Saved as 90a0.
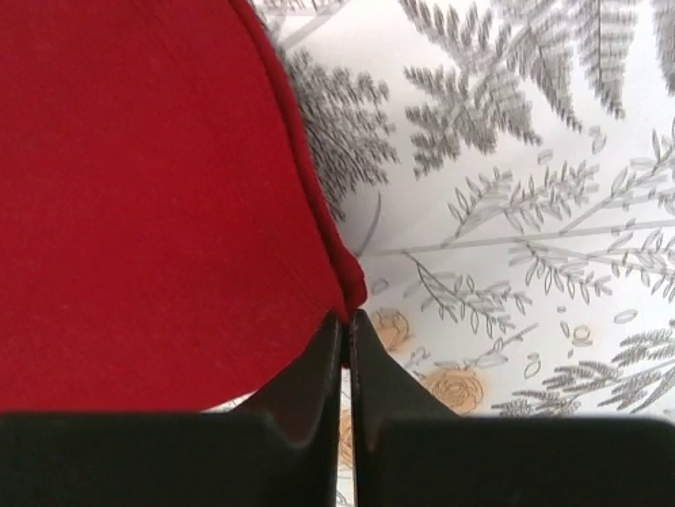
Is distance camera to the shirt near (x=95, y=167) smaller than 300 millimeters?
yes

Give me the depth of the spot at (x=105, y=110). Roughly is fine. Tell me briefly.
171 millimeters.

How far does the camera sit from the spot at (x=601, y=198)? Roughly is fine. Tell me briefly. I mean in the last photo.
Maybe 173 millimeters.

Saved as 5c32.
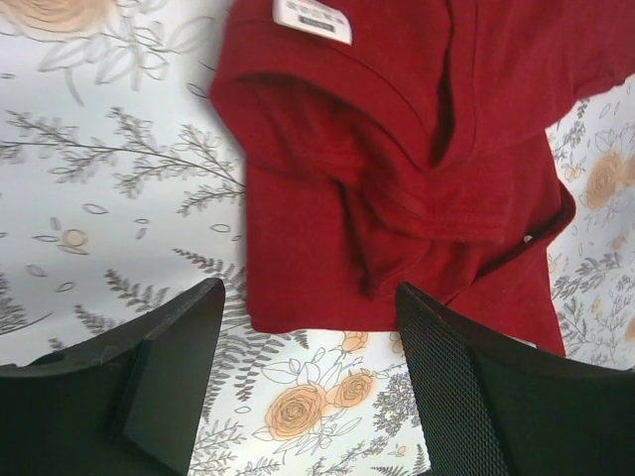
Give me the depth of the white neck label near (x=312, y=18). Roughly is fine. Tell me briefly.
It's roughly 121 millimeters from the lens.

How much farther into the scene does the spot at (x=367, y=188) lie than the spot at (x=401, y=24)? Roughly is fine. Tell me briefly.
31 millimeters farther.

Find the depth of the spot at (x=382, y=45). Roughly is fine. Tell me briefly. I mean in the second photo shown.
About 144 millimeters.

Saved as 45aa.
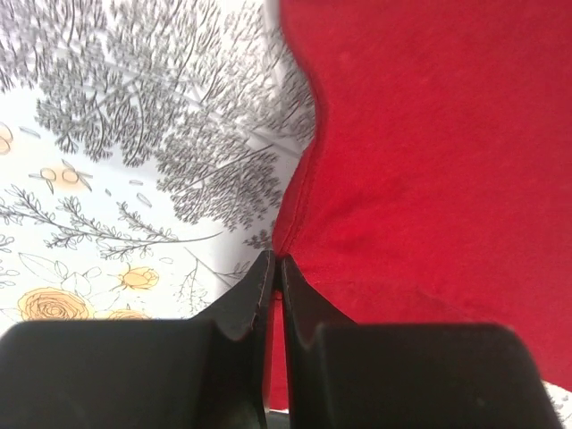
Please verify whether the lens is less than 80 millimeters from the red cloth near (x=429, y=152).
no

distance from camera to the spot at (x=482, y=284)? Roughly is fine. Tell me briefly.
224 millimeters from the camera.

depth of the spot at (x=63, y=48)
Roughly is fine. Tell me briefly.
About 129 millimeters from the camera.

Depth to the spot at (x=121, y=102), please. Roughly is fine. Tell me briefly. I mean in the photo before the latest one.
Somewhere near 145 millimeters.

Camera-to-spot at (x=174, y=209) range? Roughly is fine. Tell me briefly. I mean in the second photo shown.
About 166 millimeters from the camera.

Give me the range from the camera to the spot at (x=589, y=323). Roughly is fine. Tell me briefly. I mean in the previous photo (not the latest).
About 369 millimeters from the camera.

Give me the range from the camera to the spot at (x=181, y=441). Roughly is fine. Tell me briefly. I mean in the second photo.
I'd say 104 millimeters.

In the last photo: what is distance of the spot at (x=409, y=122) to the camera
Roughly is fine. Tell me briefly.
It's 167 millimeters away.

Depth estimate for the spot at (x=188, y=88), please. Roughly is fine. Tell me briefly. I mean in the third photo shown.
It's roughly 142 millimeters from the lens.

